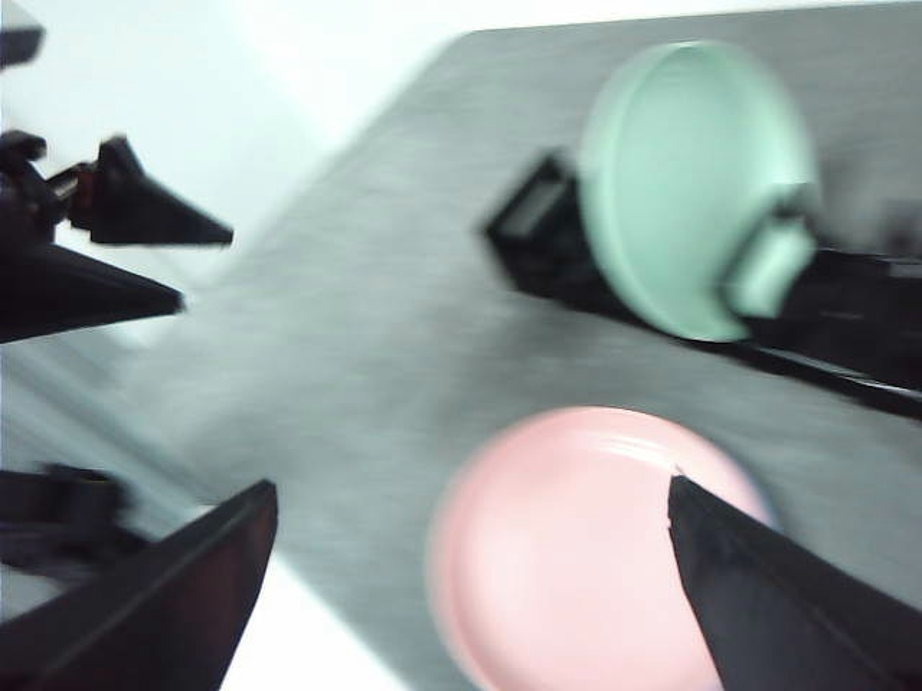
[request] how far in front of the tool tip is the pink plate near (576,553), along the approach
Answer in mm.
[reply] 241 mm
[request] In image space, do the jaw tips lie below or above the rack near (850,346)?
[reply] Below
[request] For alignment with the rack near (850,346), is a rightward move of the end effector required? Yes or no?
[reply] Yes
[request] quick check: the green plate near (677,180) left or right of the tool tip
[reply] Right
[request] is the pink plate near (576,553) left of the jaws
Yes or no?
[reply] No
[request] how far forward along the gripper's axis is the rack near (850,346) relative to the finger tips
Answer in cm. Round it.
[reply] 28 cm
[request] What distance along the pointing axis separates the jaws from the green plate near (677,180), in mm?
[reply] 359 mm
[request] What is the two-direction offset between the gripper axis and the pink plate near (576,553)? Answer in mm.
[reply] 67 mm to the right, 209 mm down
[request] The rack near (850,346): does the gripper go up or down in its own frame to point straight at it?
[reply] Down
